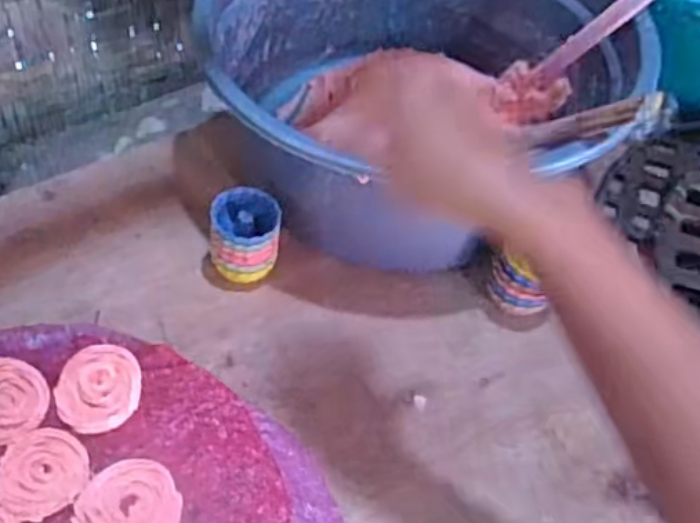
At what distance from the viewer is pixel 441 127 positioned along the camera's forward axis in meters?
0.460

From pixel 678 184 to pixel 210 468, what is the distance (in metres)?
0.549

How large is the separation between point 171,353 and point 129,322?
0.186ft

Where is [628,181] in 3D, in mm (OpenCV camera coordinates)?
(283, -81, 874)

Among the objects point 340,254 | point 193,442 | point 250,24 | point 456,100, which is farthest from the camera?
point 250,24

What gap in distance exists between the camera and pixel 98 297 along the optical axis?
71.8 centimetres

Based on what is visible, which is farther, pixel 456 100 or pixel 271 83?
pixel 271 83

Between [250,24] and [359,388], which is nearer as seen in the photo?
[359,388]

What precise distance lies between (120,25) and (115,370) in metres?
0.471

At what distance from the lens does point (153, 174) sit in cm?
82.9

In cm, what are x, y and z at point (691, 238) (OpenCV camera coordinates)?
(31.8, -2.0, 80.7)

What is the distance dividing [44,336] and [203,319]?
142 mm

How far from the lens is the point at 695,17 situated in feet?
2.735

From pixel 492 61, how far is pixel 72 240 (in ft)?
1.642

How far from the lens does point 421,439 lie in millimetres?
665

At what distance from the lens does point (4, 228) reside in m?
0.754

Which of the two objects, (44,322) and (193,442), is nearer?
(193,442)

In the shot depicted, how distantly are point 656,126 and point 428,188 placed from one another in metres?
0.542

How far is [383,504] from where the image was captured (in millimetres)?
625

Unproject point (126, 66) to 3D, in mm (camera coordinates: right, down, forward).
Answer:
(-278, -240, 967)

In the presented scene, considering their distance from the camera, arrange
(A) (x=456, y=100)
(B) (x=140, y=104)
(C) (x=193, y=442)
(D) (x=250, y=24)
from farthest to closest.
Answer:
1. (B) (x=140, y=104)
2. (D) (x=250, y=24)
3. (C) (x=193, y=442)
4. (A) (x=456, y=100)

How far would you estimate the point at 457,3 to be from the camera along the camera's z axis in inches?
35.74

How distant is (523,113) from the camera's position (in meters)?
0.848
